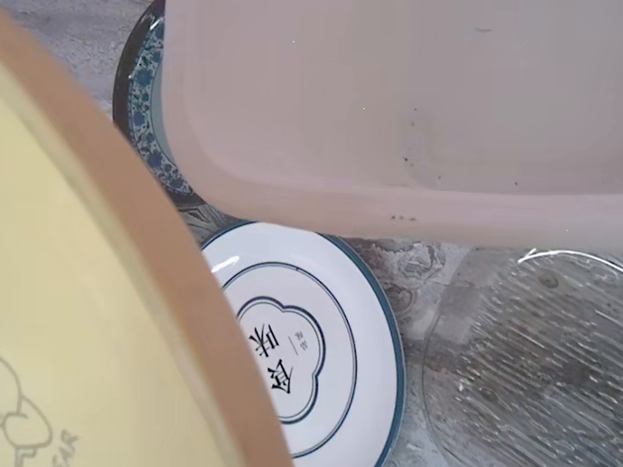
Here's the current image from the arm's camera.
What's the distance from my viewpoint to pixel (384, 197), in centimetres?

Pixel (384, 197) sits about 16.6 cm away.

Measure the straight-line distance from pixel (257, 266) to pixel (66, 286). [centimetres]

My estimate is 28.4 cm.

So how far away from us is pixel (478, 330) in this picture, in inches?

Depth: 12.9 in.

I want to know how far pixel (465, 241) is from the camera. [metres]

Depth: 0.156 m.

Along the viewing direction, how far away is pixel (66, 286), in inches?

4.2 in, roughly.

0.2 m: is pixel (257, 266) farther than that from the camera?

yes

